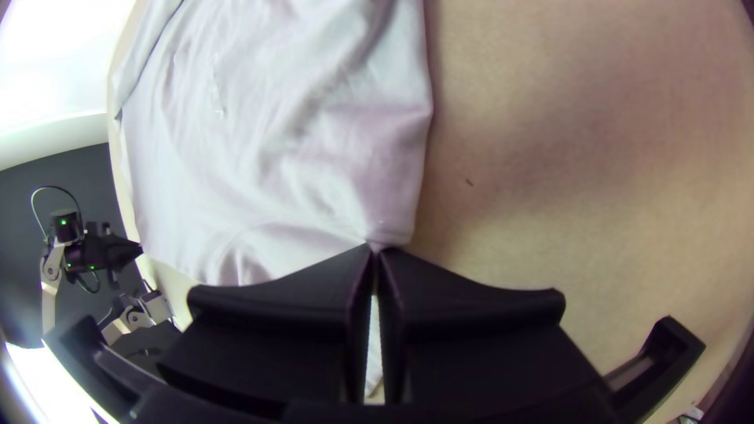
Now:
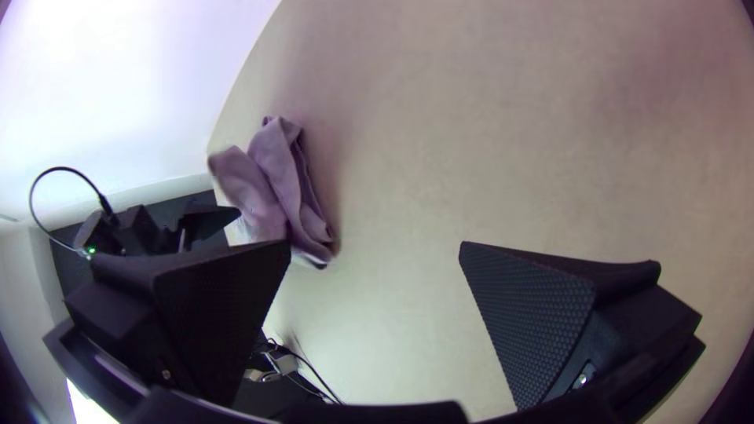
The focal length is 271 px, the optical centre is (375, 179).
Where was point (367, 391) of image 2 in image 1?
hidden
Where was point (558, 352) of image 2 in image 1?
on the gripper
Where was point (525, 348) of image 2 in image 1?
on the gripper
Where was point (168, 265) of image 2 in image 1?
on the gripper
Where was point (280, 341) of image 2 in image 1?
[154, 287]
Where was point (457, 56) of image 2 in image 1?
out of view
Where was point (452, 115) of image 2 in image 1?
out of view
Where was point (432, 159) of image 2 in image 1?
out of view
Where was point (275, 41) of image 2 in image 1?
out of view
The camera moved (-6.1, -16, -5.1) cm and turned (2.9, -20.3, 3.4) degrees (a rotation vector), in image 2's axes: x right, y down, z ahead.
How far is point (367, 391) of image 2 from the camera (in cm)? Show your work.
Same point in image 1: hidden, so can't triangulate
Estimated depth ≈ 34.5 cm
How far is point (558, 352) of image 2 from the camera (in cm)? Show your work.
Same point in image 1: it moves with the camera, so can't triangulate
Estimated depth ≈ 4.3 cm
